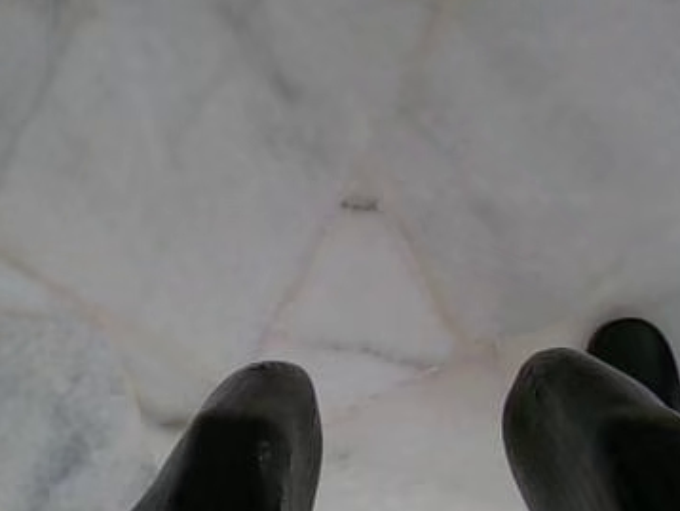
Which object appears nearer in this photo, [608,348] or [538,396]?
[538,396]

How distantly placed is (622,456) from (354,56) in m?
0.666

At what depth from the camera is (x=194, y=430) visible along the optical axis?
0.078m

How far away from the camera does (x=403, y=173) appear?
68.3 cm

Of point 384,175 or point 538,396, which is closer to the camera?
point 538,396

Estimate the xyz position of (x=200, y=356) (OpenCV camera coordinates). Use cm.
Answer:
(-12.8, 9.5, 71.3)

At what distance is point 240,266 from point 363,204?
0.127 meters

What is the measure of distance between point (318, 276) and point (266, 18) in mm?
243

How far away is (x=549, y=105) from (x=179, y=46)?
34.8cm

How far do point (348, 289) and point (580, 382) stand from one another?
23.57 inches

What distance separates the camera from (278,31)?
725 mm

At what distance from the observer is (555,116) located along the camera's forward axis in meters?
0.661

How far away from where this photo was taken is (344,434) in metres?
0.671

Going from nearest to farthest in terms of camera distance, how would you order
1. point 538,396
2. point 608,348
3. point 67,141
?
point 538,396, point 608,348, point 67,141

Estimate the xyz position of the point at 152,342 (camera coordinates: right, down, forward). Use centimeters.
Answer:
(-17.5, 8.4, 72.6)

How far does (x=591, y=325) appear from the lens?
63.5 cm

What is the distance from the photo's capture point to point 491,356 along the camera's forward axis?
65.1 cm

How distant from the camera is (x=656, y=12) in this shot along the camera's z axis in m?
0.652

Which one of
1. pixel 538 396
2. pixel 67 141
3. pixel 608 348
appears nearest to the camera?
pixel 538 396

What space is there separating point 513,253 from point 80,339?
0.418 meters

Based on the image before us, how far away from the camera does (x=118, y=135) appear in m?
0.761

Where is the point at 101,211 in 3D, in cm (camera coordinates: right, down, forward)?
(-22.8, -4.0, 75.6)

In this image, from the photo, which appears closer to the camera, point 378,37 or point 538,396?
point 538,396
